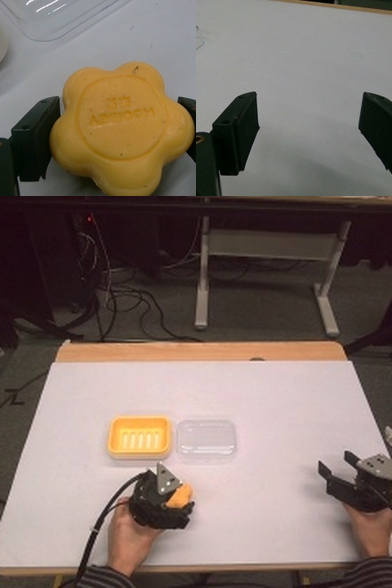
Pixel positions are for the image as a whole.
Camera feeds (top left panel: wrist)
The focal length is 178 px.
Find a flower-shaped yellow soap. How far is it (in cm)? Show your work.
Pixel: (122, 127)
Edge pixels: (64, 92), (176, 158)
Size in the image = sqrt((176 - 64)**2 + (158 - 92)**2) = 130 px
Physical size ~ 5.2 cm
Distance from the camera = focal length * physical size / size in the image = 178 * 5.2 / 130 = 7.1 cm
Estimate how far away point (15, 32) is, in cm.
14.1
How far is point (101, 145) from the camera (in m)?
0.062
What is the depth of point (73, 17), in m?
0.146
